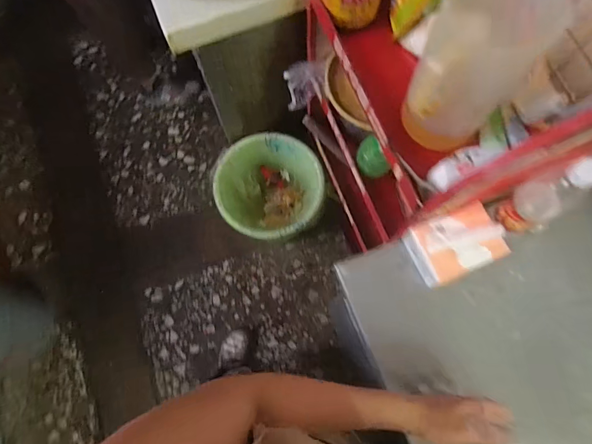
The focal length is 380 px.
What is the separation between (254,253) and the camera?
4.565ft

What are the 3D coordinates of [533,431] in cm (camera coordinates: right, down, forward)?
(35.3, 31.1, 55.7)

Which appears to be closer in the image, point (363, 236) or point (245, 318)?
point (363, 236)

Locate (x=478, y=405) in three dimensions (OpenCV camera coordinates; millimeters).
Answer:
(215, 217, 443)

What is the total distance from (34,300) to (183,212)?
1.990 feet

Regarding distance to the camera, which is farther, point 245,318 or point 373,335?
point 245,318

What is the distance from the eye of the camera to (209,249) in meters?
1.432

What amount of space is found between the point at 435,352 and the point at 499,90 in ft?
1.348

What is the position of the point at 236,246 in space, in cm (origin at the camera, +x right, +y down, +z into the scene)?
(-22.2, 9.0, 140.5)

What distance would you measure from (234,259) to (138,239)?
1.280 feet

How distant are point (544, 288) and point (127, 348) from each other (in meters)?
1.290

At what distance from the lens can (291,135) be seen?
4.006 ft

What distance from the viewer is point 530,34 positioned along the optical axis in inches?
20.41

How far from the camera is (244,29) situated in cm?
78.2

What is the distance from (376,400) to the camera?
42.1 centimetres

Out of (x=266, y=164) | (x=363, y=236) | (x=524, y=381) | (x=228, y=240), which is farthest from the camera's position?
(x=228, y=240)

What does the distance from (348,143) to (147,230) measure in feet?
3.051

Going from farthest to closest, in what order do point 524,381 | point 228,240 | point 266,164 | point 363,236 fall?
point 228,240
point 266,164
point 363,236
point 524,381

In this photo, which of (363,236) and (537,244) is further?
(363,236)

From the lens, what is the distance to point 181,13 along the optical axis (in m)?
0.721

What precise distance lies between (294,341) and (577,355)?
88.7 cm

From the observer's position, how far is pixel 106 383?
4.209 feet

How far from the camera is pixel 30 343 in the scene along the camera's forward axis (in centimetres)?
129.7
